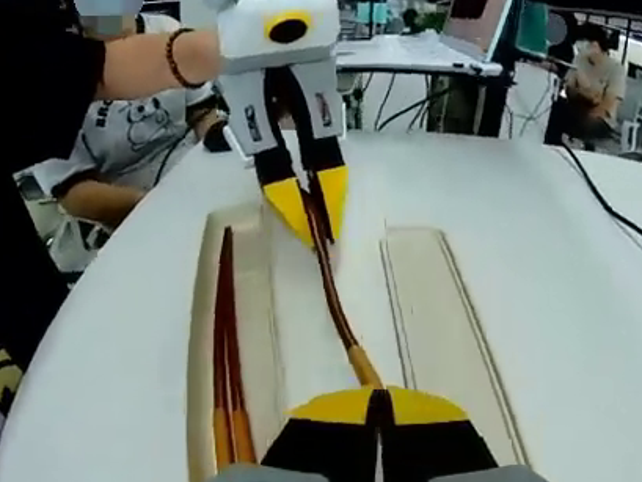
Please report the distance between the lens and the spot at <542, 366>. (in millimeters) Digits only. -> 162
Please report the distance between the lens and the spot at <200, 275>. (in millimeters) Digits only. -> 249
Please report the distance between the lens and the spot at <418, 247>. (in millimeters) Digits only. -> 263
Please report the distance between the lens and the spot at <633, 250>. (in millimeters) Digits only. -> 231
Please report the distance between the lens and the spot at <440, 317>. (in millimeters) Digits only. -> 204
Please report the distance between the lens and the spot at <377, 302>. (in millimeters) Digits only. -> 222
